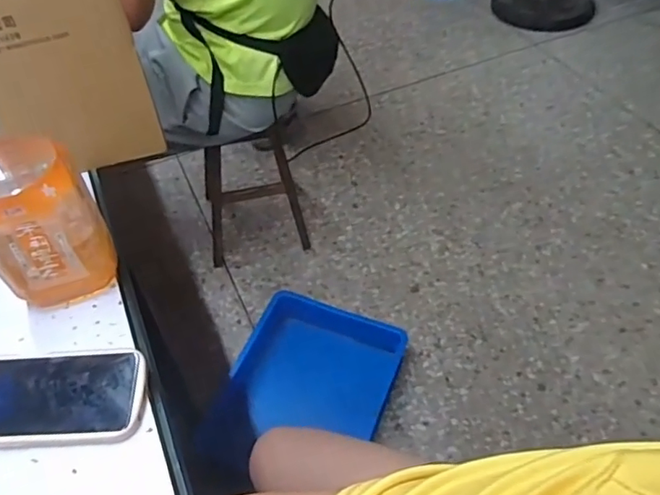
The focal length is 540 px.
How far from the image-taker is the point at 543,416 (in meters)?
1.14

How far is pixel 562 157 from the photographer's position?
1677 mm

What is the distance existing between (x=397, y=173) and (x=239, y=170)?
482 mm

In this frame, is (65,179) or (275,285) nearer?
(65,179)

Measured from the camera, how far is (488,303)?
1321 millimetres

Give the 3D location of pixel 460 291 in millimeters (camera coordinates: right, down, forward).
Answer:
(317, 110, 1359)

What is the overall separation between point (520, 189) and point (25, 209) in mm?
1427

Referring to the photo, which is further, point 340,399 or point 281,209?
point 281,209

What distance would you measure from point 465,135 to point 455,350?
783mm

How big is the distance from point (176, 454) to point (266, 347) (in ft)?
2.49

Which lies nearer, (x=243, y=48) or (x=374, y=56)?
(x=243, y=48)

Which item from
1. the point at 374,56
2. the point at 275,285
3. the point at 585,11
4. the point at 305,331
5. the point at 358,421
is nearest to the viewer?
the point at 358,421

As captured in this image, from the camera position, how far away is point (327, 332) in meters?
1.18

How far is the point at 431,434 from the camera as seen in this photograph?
3.650ft

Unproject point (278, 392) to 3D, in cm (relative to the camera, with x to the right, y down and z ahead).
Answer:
(-10.9, 30.6, 111.5)

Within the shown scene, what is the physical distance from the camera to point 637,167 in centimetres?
162.8

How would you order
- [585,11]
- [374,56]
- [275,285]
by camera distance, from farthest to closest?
1. [585,11]
2. [374,56]
3. [275,285]

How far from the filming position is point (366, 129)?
5.785 ft

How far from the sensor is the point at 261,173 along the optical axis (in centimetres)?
164.1

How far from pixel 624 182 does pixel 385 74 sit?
847 mm

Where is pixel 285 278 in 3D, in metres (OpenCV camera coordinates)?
(-0.119, 0.082, 1.396)

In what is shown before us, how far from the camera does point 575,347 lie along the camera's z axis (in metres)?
1.26

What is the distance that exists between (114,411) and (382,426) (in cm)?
79.9
